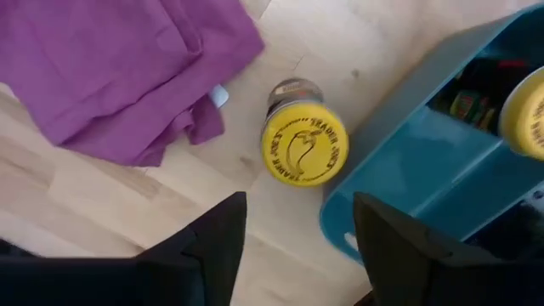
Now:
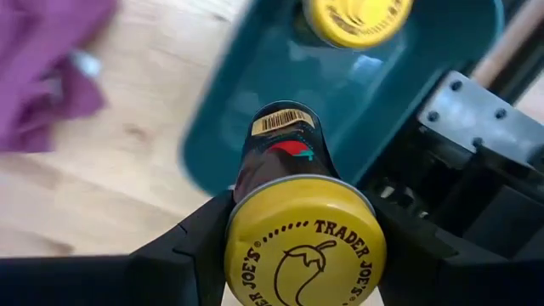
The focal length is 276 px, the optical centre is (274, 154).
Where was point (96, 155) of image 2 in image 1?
[200, 175]
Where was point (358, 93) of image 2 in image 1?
[463, 159]
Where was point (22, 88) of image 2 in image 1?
[167, 116]
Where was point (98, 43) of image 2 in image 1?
[234, 78]
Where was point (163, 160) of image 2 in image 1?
[262, 189]
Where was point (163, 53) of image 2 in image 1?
hidden
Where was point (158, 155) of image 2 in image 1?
[258, 184]
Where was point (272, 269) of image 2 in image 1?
moved
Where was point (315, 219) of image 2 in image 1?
moved
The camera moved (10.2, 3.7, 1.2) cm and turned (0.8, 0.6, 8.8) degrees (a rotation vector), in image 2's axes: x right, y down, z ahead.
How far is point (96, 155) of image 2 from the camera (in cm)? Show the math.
In image 1: (200, 175)
Lens distortion: small
Without the rotation = (200, 175) rotated by (-0.8, -0.6, -8.8) degrees = (201, 190)
Shift in x = 201 - 96 = 105 px
Pixels from centre = 201 - 274 = -73 px
Depth = (focal length · move right - pixels from centre · move ahead) / shift = (276 · 10.2 - (-73) · 1.2) / 105 = (2815.2 - (-87.6)) / 105 = 2902.8 / 105 = 27.6 cm
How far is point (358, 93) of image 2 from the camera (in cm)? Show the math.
In image 1: (463, 159)
Lens distortion: small
Without the rotation = (463, 159) rotated by (-0.8, -0.6, -8.8) degrees = (458, 134)
Shift in x = 458 - 358 = 100 px
Pixels from centre = 458 - 274 = 184 px
Depth = (focal length · move right - pixels from centre · move ahead) / shift = (276 · 10.2 - 184 · 1.2) / 100 = (2815.2 - 220.8) / 100 = 2594.4 / 100 = 25.9 cm
